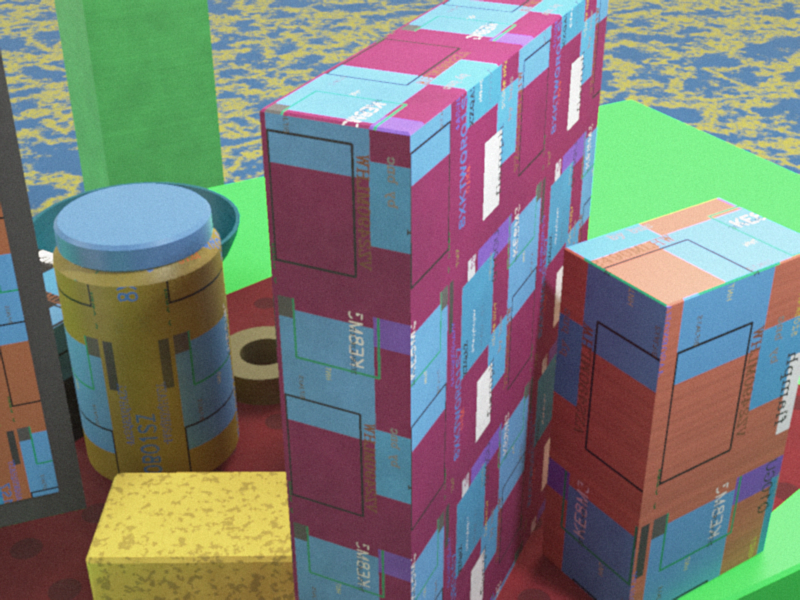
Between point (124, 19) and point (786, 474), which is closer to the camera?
point (786, 474)

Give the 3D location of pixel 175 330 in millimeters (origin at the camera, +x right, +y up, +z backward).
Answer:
(-114, -15, -558)

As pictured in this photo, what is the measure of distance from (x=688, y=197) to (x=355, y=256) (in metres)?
0.652

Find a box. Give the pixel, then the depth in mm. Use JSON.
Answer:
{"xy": [671, 400], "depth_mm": 458}

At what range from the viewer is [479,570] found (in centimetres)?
49.3

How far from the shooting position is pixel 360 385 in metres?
0.374

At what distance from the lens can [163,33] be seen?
1839 millimetres

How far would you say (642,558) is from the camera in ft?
1.630

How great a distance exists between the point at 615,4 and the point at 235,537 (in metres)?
3.625

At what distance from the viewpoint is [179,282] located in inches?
21.56

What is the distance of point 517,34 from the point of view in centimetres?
41.0

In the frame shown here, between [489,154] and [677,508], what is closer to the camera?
[489,154]

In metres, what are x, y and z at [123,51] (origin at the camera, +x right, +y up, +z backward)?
(-0.458, 0.411, -1.820)

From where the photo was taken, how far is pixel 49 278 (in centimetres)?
65.4

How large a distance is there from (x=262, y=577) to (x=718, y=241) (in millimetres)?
254

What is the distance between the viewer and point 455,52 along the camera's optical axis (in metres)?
0.391

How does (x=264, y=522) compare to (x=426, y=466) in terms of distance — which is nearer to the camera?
(x=426, y=466)

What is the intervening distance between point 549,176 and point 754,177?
576 mm
